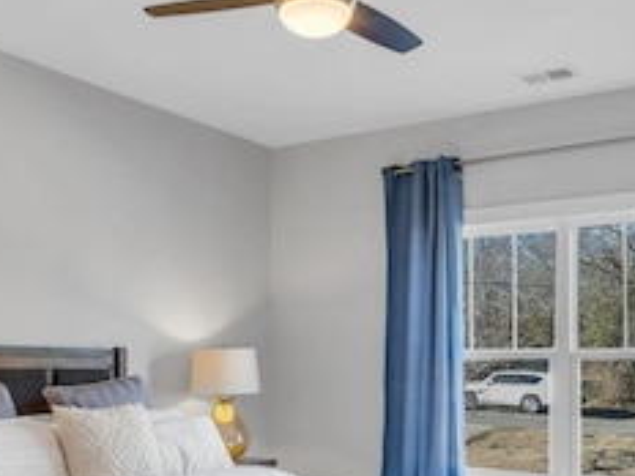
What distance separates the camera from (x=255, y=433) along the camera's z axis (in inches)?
223

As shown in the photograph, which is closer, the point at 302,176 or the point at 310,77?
the point at 310,77

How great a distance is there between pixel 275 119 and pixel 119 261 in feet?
4.21

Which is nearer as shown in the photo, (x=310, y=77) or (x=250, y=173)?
(x=310, y=77)

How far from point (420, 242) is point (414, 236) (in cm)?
4

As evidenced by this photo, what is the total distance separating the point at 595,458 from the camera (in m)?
4.73

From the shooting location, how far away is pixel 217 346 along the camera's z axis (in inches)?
214

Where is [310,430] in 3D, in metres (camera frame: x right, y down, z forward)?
(-0.04, 1.25, 5.64)

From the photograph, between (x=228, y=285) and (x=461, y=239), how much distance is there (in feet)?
4.78

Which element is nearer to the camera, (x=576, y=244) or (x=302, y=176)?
(x=576, y=244)

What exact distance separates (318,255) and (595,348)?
185 centimetres

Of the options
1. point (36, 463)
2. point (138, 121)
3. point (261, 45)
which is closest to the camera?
point (36, 463)

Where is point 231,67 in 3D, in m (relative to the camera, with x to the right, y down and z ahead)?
(-0.41, -0.81, 4.54)

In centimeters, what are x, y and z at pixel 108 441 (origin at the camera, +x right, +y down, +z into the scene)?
(-84, 83, 357)

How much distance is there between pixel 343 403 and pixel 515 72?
224cm

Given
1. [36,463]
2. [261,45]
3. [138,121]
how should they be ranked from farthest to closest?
[138,121] > [261,45] > [36,463]

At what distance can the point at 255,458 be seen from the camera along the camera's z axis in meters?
5.51

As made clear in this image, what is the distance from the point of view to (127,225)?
16.2ft

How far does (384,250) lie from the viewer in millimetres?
5472

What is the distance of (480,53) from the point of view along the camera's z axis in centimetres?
430

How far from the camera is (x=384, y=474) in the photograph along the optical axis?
5.13m

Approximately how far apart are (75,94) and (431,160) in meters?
1.98

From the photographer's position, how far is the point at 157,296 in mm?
5059
